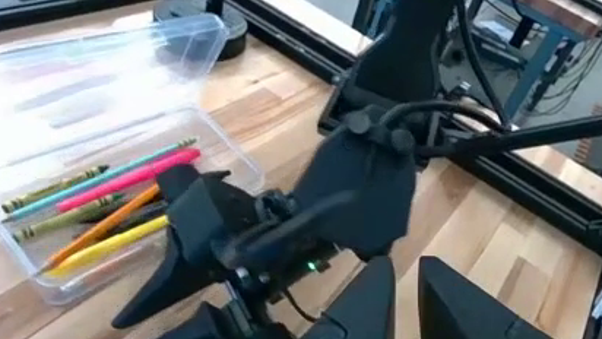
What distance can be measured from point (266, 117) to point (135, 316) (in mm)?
318

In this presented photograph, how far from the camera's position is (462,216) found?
0.540 m

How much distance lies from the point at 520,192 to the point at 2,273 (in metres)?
0.545

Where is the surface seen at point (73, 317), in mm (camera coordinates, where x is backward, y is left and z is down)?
(-367, 166, 110)

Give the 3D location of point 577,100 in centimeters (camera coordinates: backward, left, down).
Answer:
(-280.5, -175.0, -44.6)

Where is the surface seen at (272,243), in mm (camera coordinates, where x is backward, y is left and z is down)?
(-286, 16, 44)

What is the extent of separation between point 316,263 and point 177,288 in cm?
10.1

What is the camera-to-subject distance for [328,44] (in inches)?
29.04

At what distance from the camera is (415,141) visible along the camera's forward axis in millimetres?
330

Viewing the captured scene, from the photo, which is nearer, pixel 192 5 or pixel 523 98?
pixel 192 5

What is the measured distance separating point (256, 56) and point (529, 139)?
39.4 centimetres

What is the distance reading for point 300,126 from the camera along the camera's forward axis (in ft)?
1.985

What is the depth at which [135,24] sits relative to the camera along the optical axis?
0.691 meters

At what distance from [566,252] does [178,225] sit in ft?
1.517

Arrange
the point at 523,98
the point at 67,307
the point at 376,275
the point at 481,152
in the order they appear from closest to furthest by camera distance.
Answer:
1. the point at 376,275
2. the point at 67,307
3. the point at 481,152
4. the point at 523,98

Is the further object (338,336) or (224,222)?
(224,222)

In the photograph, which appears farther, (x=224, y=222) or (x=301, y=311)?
(x=301, y=311)

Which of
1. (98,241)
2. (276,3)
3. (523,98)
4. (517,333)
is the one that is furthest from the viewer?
(523,98)

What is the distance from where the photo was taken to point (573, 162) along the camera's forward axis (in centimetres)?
69.0

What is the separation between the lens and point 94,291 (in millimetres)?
386

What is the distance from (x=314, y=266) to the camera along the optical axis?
0.325m

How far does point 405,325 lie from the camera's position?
41.5cm

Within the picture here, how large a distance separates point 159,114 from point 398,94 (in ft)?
1.017
